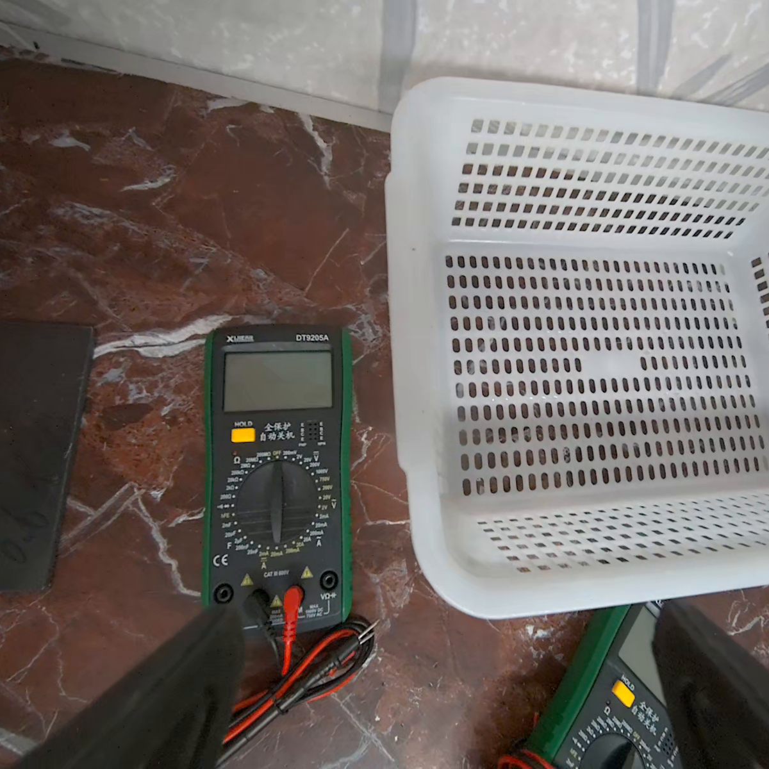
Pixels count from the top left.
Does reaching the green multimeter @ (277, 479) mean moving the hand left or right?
left
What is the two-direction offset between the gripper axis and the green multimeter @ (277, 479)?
9.8 centimeters left, 7.1 centimeters down
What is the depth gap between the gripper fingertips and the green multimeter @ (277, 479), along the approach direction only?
approx. 13.6 centimeters
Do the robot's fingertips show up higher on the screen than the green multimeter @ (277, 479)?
no
